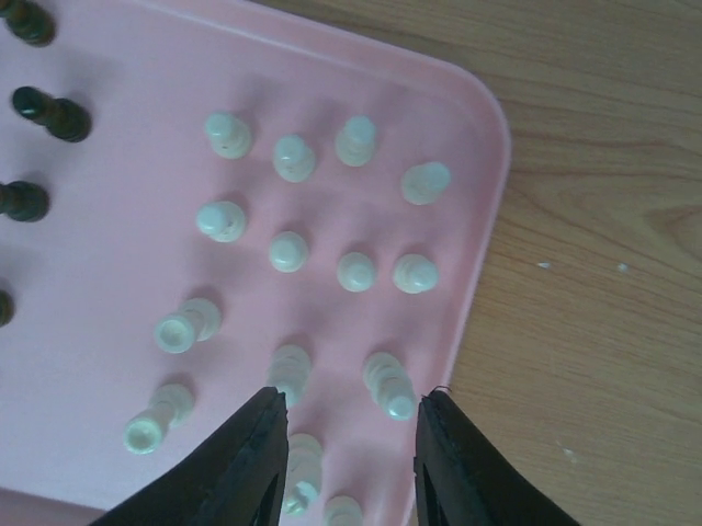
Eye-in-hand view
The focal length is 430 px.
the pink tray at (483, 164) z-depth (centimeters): 18
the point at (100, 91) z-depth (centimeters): 17
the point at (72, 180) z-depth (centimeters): 17
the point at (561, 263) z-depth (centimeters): 18
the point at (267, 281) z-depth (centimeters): 17
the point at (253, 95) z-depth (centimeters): 17
